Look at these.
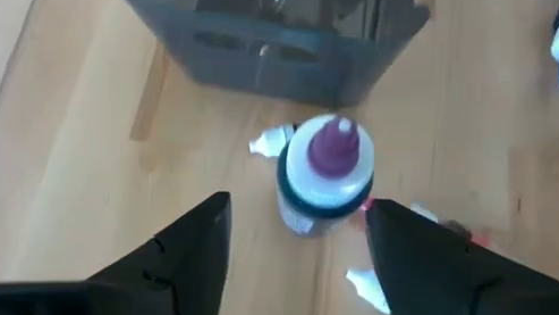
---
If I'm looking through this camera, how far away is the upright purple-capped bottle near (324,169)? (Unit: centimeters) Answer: 12.3 cm
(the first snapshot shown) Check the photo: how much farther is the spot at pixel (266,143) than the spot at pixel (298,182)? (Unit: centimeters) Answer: 9.0 cm
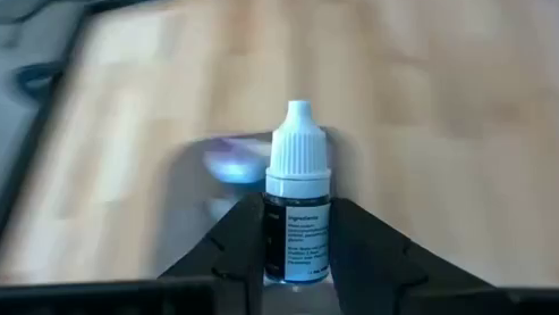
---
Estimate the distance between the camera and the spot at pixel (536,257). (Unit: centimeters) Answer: 27.0 cm
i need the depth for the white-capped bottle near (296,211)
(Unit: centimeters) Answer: 9.5 cm
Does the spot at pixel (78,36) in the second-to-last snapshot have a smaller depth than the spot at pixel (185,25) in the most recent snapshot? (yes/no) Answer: yes
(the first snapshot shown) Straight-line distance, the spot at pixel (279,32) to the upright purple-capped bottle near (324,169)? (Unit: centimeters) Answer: 7.1 cm
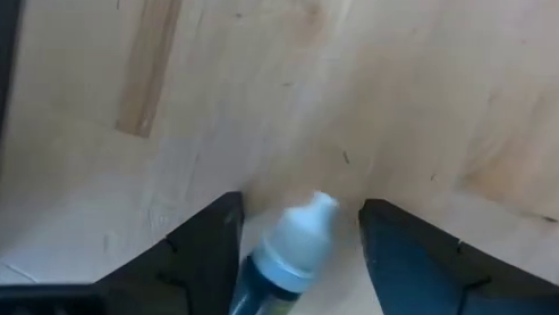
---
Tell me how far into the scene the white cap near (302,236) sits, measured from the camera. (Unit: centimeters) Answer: 10.8 cm
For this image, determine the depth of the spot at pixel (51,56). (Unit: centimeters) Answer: 10.2 cm
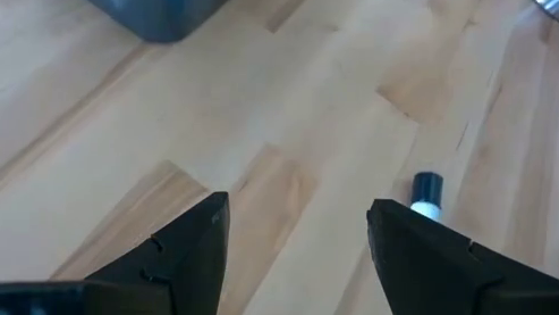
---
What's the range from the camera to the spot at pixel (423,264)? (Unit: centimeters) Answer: 7.8 cm
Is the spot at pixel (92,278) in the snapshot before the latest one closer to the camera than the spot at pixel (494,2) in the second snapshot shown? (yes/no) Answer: yes
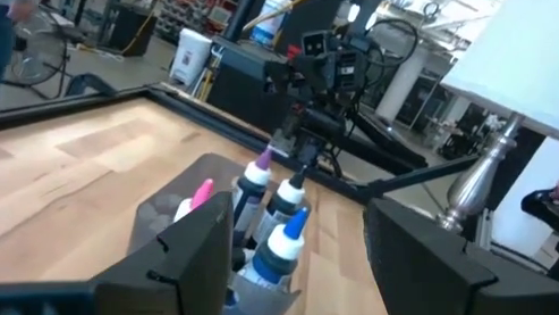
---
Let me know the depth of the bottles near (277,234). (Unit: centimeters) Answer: 30.1 cm
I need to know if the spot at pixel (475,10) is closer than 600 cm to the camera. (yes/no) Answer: yes
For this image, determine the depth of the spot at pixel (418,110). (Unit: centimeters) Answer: 379.6 cm
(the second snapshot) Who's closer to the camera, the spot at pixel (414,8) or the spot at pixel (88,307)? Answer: the spot at pixel (88,307)
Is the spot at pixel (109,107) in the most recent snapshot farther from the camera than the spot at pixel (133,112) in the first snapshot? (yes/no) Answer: yes
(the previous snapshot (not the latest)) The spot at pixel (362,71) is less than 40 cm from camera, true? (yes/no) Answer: yes
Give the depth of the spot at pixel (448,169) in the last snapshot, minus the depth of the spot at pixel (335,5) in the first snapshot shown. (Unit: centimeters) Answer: 47.3 cm
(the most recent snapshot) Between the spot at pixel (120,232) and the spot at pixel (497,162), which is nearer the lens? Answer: the spot at pixel (120,232)
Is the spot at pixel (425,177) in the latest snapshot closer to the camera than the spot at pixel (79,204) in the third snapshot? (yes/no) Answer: no
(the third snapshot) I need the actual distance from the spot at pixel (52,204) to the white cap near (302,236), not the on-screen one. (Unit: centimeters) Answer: 7.8 cm
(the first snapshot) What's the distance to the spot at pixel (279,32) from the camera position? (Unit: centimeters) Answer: 15.9 cm
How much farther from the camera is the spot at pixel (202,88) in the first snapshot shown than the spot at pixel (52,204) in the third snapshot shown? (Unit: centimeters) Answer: 12.9 cm
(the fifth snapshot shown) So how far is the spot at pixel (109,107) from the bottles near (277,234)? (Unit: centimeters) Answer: 38.6 cm
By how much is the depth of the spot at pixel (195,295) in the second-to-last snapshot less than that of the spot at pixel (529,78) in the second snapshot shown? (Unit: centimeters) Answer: 26.7 cm
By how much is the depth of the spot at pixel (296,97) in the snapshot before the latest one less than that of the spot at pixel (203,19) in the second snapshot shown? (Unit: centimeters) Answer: 23.0 cm
